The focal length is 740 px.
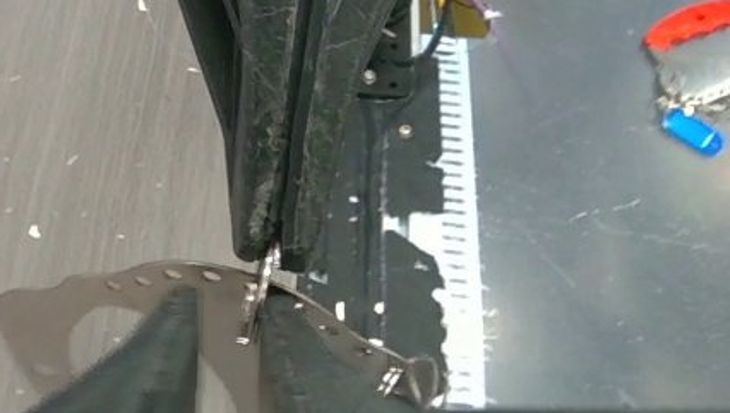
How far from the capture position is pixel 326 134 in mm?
124

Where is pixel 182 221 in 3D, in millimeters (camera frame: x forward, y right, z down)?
(528, -133, 11)

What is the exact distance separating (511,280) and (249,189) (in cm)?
44.1

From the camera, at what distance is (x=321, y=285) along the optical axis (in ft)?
1.71

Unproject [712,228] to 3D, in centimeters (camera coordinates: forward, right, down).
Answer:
(59.5, 25.1, 1.7)

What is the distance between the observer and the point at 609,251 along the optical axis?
22.52 inches

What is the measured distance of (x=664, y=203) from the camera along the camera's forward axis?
60.0cm

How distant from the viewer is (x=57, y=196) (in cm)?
52.0

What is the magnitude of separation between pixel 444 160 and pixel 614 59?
186 mm

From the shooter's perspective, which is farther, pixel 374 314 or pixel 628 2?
pixel 628 2

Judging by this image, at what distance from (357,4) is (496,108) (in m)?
0.51

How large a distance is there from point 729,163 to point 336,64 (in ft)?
1.90

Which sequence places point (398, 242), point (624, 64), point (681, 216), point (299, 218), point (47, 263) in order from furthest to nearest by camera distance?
1. point (624, 64)
2. point (681, 216)
3. point (398, 242)
4. point (47, 263)
5. point (299, 218)

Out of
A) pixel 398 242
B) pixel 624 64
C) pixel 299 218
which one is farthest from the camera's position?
pixel 624 64

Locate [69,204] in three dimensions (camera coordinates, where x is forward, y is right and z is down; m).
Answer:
(0.519, -0.217, -0.001)

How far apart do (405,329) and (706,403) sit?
0.20 m

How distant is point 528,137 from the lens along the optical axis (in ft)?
2.00

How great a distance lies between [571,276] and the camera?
0.56 m

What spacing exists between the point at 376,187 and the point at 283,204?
0.44 metres

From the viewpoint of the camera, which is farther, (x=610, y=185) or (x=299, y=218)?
(x=610, y=185)

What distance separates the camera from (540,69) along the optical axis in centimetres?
64.6

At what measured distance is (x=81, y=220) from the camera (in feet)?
1.69

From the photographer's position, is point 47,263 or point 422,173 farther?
point 422,173
